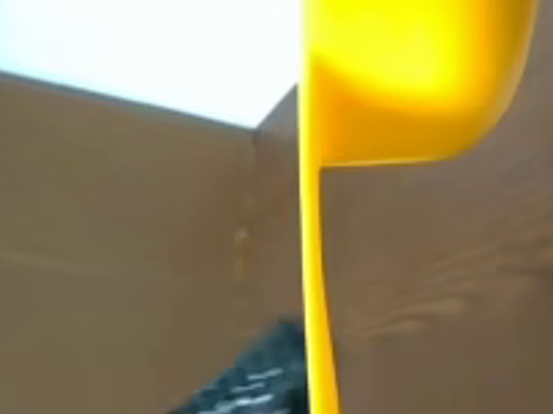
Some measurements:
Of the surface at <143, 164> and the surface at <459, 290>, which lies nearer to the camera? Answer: Of the surface at <143, 164> and the surface at <459, 290>, the lower depth value goes to the surface at <459, 290>.
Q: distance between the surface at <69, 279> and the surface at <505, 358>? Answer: The distance from the surface at <69, 279> to the surface at <505, 358> is 60.6 centimeters.
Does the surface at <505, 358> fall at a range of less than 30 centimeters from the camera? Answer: nope
